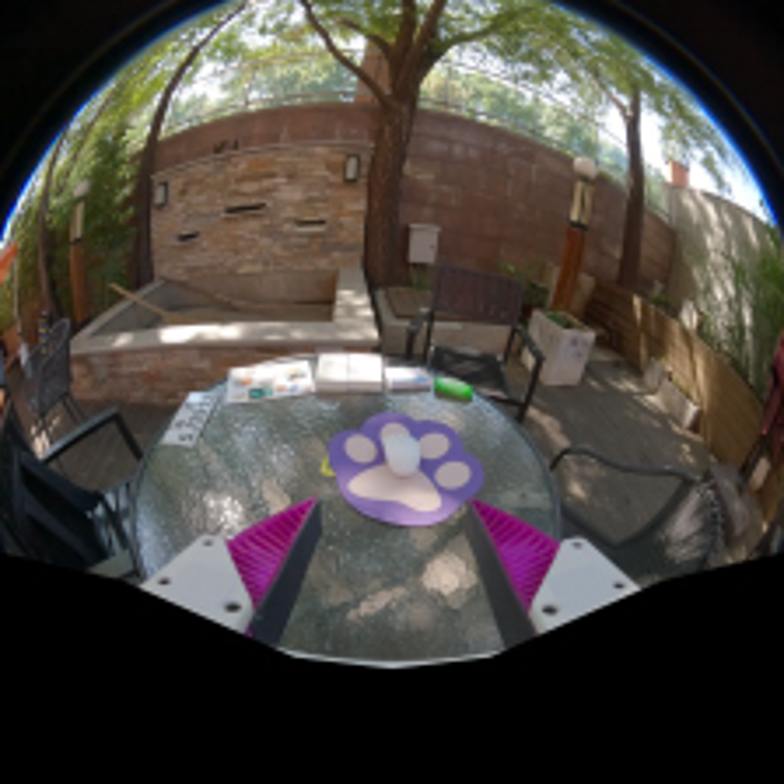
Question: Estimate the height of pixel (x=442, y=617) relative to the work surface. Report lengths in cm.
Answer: About 0.0 cm.

